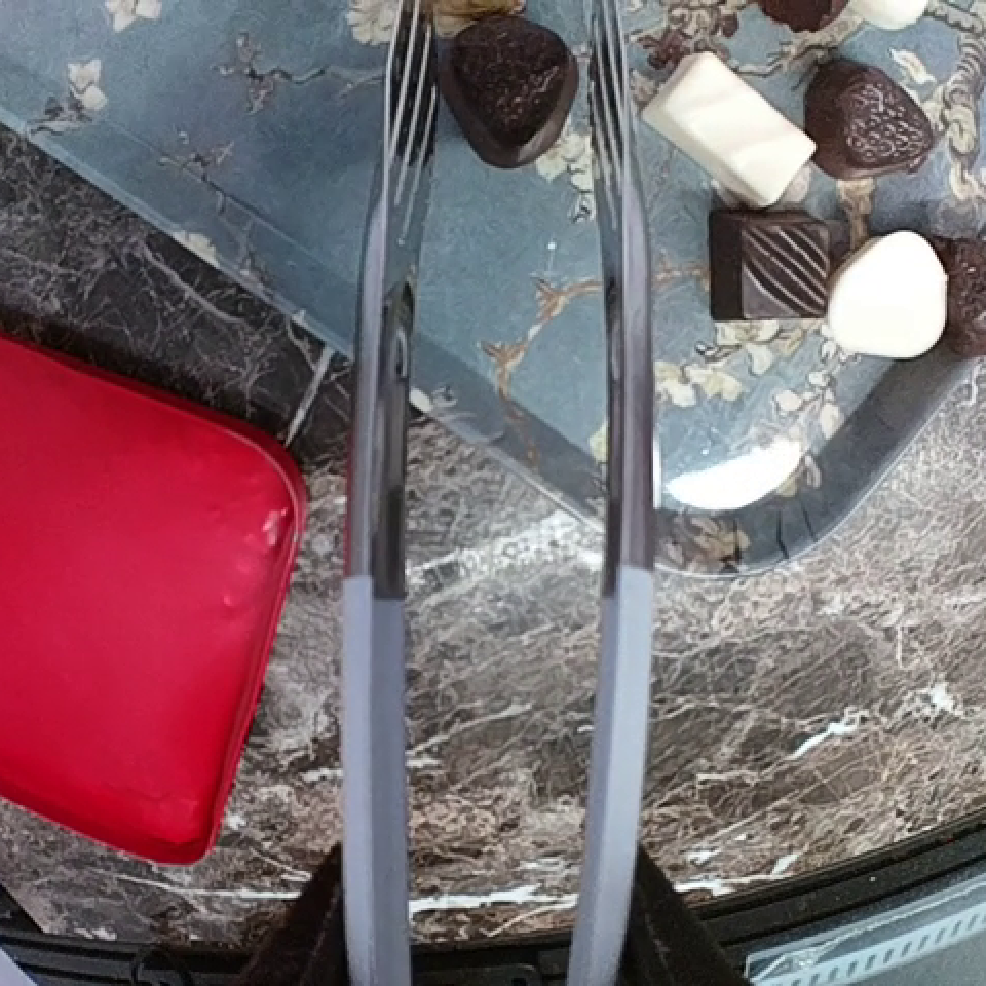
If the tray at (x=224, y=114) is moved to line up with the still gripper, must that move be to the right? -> Yes
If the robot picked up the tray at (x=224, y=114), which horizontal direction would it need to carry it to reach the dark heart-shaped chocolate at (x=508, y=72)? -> right
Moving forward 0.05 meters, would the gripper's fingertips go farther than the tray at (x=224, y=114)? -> No
